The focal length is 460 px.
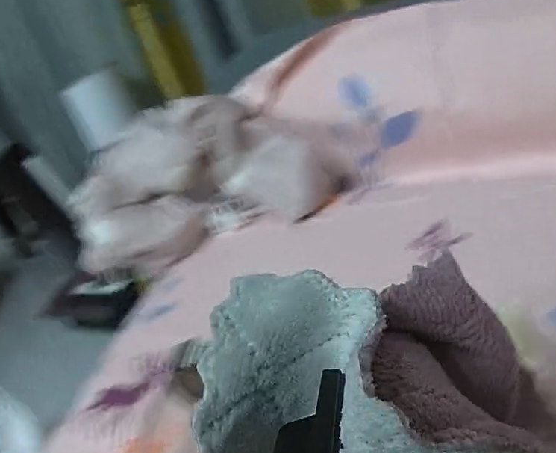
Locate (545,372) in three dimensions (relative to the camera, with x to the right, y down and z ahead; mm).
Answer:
(182, 100, 266)

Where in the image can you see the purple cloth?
(460, 350)

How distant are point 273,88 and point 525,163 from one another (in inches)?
13.30

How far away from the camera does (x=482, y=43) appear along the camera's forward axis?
472 mm

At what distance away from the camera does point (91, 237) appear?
1.945 feet

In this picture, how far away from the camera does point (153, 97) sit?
120.1cm

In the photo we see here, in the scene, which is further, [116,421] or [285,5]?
[285,5]

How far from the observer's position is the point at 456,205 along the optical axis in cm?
46.6

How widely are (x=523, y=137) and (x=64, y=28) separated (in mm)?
1236

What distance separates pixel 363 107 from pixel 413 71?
0.078 metres

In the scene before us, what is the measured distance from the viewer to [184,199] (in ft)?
1.926

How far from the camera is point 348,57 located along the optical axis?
56.3 cm

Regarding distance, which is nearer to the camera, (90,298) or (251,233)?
(251,233)

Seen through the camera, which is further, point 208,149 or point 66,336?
point 66,336

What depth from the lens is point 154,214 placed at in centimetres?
57.7

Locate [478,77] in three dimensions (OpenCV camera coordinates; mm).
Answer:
(225, -178, 480)

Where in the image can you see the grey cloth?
(283,350)

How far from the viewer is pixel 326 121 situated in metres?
0.587

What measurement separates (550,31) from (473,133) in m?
0.159
